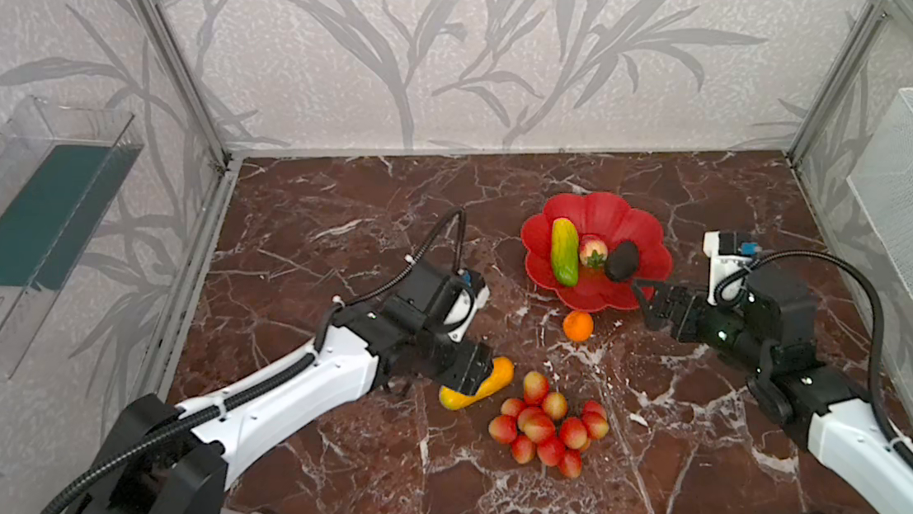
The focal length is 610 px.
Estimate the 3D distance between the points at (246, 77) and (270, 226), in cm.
28.1
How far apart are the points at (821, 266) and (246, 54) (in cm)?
109.3
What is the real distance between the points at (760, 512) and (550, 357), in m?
0.35
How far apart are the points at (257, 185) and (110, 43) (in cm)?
36.3
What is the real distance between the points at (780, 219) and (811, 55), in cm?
30.4
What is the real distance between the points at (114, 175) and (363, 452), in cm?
49.5
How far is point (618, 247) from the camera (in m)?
1.06
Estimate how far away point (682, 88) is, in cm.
117.5
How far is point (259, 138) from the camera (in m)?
1.25
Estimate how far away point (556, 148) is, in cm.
128.4
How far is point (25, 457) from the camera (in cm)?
75.9
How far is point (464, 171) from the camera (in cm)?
121.9
